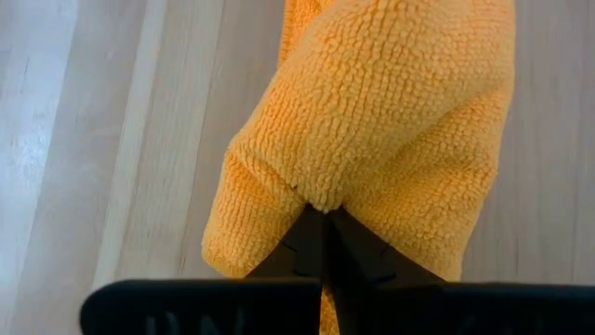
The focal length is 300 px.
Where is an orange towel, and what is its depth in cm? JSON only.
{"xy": [368, 136], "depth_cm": 8.3}
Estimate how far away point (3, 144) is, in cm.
16.7
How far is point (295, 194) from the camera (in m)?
0.092
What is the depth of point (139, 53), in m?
0.148
